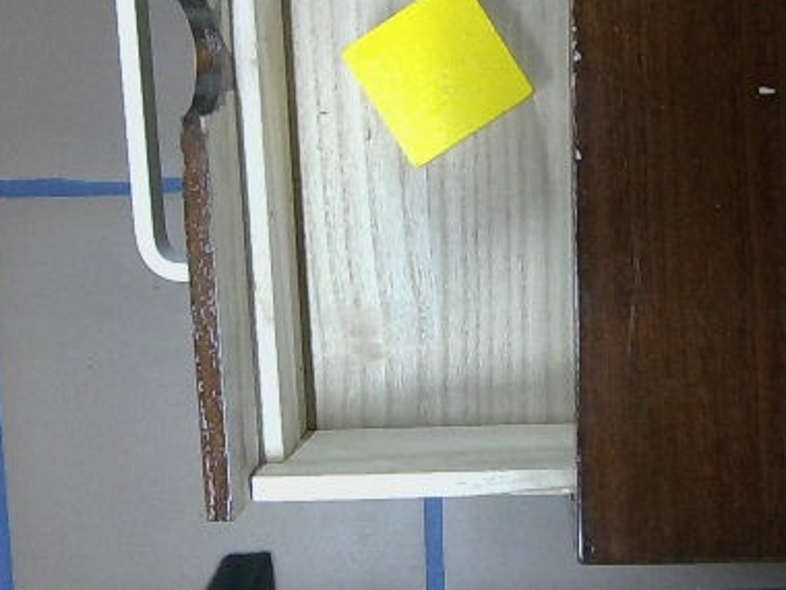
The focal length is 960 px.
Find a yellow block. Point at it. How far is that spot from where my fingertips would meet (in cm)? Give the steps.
Where the fingertips would meet: pixel (561, 569), depth ≈ 16.0 cm
Yellow block: pixel (437, 71), depth ≈ 33.4 cm
Ahead = object depth - fingertip depth = 33.4 - 16.0 = 17.4 cm
Right of the fingertips ≈ -3.0 cm
Down from the fingertips ≈ -11.1 cm
Distance = √(ahead² + right² + down²) = √(17.4² + (-3.0)² + (-11.1)²) = 20.9 cm
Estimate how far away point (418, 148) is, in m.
0.338
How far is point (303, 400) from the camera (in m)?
0.391
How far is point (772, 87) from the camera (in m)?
0.296
